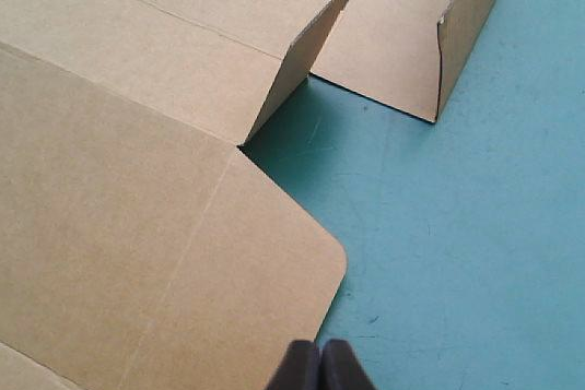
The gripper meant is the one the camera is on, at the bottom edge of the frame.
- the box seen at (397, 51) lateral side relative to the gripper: right
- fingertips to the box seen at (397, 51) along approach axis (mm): 330
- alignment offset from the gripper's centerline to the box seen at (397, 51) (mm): 62 right; 59 up
